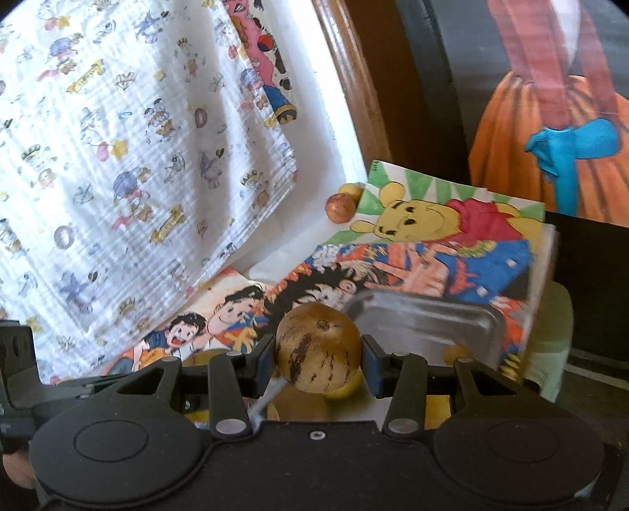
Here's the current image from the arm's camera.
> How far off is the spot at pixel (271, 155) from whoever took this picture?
20.5 inches
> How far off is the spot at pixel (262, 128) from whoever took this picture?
19.5 inches
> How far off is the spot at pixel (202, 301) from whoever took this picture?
19.7 inches
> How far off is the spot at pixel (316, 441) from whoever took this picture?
2.1 inches
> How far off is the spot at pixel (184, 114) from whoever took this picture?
15.1 inches
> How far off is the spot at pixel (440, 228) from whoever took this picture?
19.1 inches
